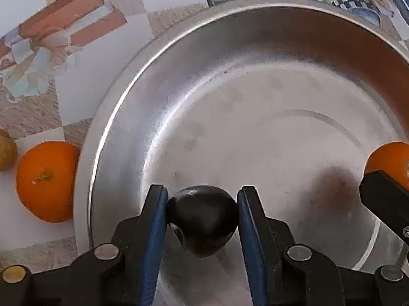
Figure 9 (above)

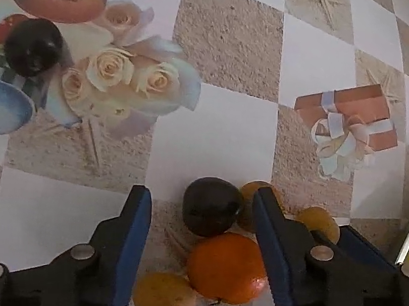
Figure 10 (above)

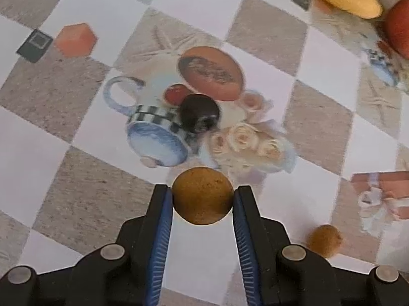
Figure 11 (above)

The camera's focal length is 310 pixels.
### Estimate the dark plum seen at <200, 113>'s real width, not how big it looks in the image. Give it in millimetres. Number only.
28

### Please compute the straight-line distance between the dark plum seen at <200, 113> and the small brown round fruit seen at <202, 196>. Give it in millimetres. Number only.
84

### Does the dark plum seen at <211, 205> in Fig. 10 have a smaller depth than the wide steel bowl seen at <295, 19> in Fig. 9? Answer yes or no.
yes

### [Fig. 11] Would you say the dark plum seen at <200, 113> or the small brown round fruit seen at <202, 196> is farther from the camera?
dark plum

